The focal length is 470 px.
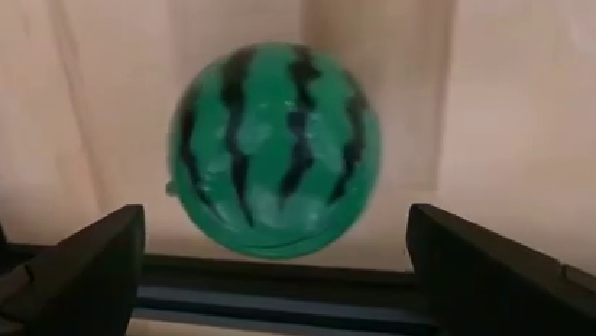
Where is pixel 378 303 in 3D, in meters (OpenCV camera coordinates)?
(0.029, 0.051, 0.185)

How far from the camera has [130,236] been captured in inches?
3.58

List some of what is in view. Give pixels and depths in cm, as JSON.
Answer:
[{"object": "watermelon", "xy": [274, 151], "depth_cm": 10.6}]

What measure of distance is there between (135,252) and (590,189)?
147 millimetres

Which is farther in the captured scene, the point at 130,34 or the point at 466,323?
the point at 130,34

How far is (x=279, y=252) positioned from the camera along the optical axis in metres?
0.115

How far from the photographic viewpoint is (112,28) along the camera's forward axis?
151 millimetres

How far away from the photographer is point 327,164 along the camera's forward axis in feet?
0.359

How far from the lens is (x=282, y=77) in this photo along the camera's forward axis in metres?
0.111

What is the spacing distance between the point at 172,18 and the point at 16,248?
0.135 meters

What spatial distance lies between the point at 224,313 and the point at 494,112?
127 millimetres

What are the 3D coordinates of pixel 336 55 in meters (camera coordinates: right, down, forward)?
(0.012, -0.036, 0.150)

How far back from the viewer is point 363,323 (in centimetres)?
18.6

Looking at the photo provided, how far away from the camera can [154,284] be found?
0.194 metres

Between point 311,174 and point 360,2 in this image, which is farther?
point 360,2

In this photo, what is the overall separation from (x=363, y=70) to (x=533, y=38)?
0.048 meters

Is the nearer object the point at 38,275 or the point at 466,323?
the point at 38,275

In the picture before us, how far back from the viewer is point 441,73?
150 millimetres
